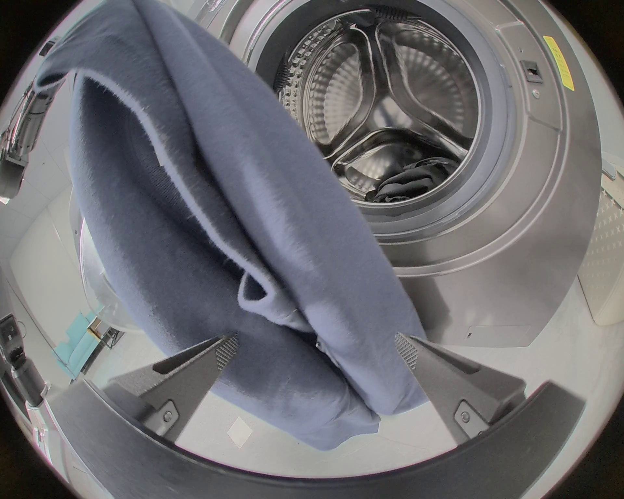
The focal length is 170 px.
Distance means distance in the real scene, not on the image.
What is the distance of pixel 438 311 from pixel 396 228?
176 mm

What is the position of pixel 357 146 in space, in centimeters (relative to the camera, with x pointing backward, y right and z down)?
(-42.2, 12.7, -29.0)

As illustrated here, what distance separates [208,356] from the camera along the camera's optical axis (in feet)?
0.216

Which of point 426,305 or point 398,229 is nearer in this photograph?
point 398,229

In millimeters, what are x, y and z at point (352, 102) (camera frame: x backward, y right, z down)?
(-343, 101, -377)

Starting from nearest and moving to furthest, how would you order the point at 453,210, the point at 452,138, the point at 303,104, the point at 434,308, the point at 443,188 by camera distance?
the point at 453,210 → the point at 443,188 → the point at 434,308 → the point at 452,138 → the point at 303,104

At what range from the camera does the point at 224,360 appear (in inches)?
3.01

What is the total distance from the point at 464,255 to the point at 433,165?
187 mm

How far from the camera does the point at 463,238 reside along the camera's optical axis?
159mm

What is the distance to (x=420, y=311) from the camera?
26.3cm

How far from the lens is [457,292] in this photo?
198 millimetres

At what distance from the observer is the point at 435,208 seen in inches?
6.42

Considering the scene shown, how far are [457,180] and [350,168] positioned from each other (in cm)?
37.4

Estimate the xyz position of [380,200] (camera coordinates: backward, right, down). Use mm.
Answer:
(-312, 134, -96)

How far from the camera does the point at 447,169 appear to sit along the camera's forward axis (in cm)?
23.8

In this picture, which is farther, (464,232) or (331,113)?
(331,113)

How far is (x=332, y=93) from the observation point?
0.357 meters

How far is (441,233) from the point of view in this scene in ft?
0.562

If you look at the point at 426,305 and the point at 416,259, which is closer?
the point at 416,259

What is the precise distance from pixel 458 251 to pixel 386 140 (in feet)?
1.131

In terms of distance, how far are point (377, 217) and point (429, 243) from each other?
8.5cm

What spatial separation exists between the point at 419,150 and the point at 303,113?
1.101 feet

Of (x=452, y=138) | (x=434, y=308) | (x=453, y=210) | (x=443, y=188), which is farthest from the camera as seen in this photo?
(x=452, y=138)
